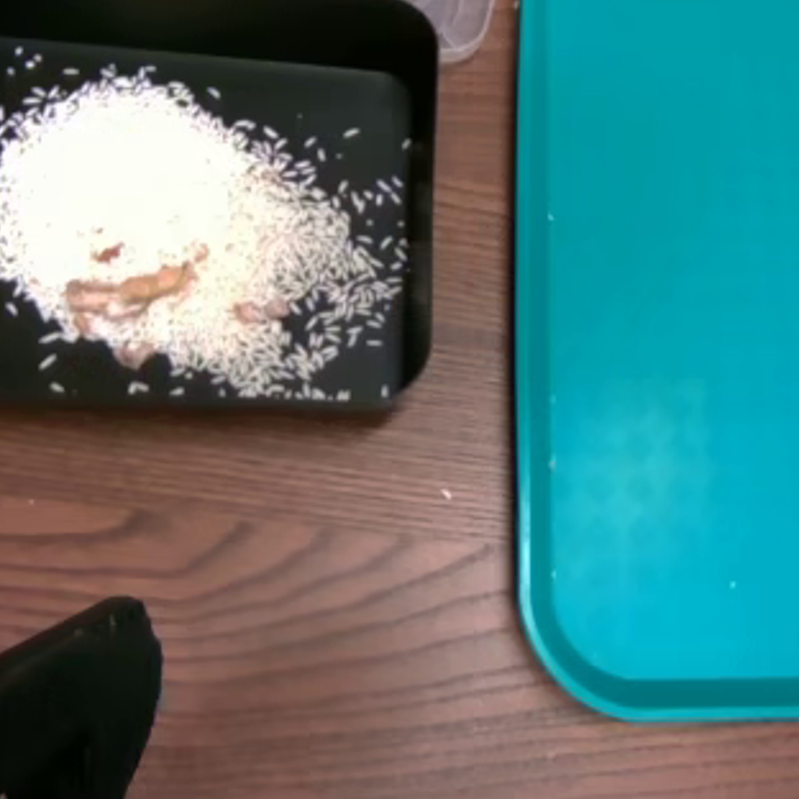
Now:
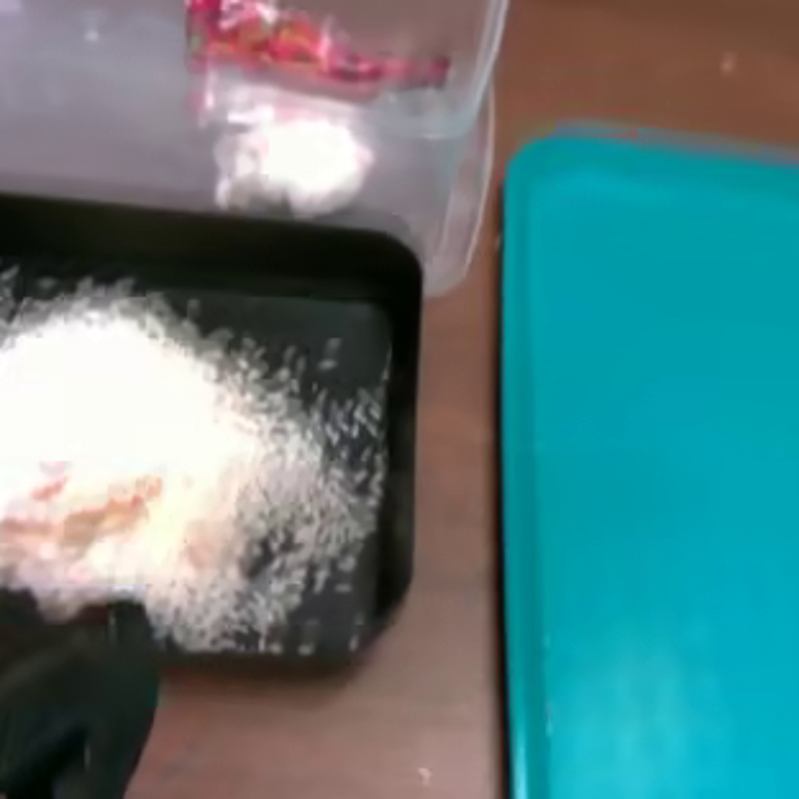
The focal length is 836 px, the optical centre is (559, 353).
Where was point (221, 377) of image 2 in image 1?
[251, 146]
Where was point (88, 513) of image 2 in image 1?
[144, 276]
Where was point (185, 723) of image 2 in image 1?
[243, 455]
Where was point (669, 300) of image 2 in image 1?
[687, 68]
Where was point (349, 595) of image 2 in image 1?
[379, 349]
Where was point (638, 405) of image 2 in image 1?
[649, 177]
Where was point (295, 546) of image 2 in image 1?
[329, 305]
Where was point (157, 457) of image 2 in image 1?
[200, 225]
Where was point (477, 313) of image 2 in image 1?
[494, 81]
